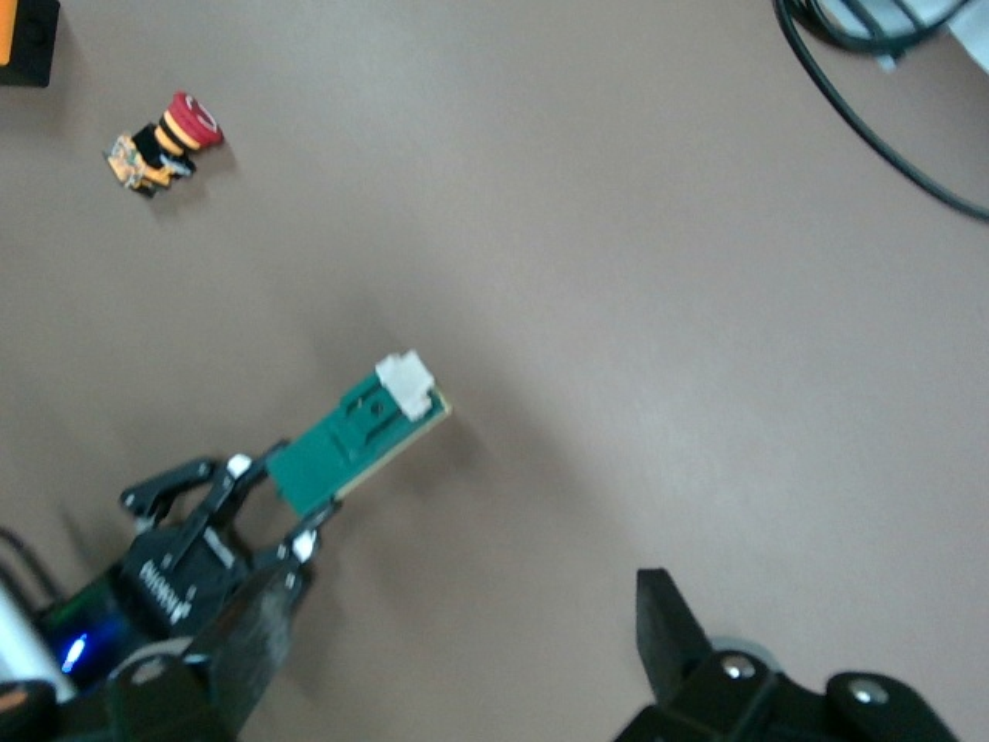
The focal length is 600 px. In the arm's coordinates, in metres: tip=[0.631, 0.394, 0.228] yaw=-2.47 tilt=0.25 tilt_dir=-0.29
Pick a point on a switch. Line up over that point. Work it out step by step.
Switch: pixel (356, 439)
Going straight down, the gripper lands at: (531, 492)
Offset right in the picture ≈ -0.109 m
Offset up in the picture ≈ 0.037 m
Picture right, in the arm's axes = (cos(yaw), sin(yaw)) = (cos(-2.47), sin(-2.47)) = (-0.783, -0.622)
Picture up, in the arm's axes = (-sin(yaw), cos(yaw)) = (0.622, -0.783)
Move = offset right · picture right + offset up · picture up = -0.109 · (-0.783, -0.622) + 0.037 · (0.622, -0.783) = (0.108, 0.039) m
New position = tip + move = (0.631, 0.394) + (0.108, 0.039) = (0.739, 0.433) m
Length of the move = √(0.108² + 0.039²) = 0.115 m
Lined up to begin with (within 0.02 m)? 0.115 ≥ 0.02, so no
